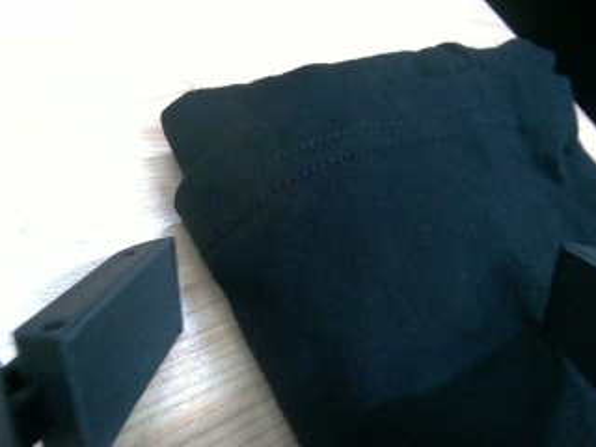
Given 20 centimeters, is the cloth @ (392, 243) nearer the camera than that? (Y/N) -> Y
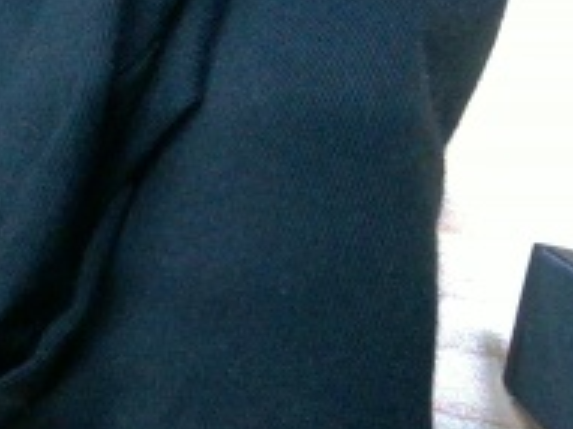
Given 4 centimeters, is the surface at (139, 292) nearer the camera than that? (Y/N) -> N
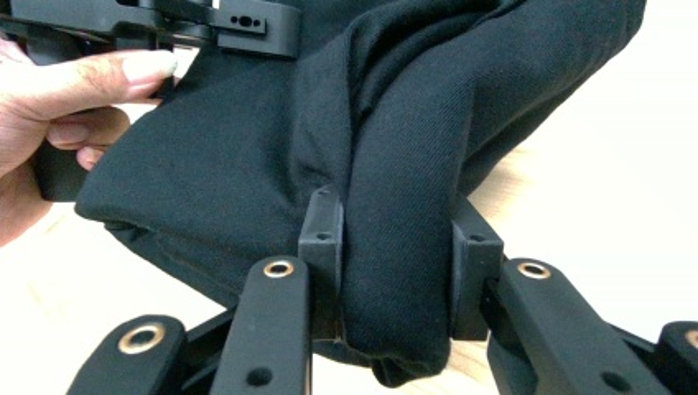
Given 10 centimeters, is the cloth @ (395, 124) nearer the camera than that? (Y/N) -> Y
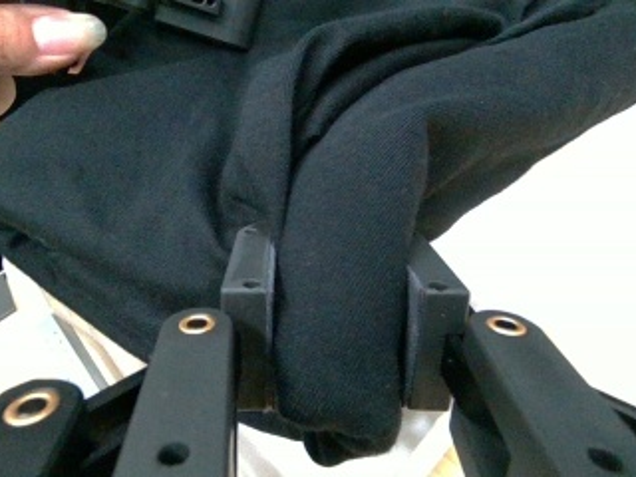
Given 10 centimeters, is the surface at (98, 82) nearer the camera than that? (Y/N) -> N
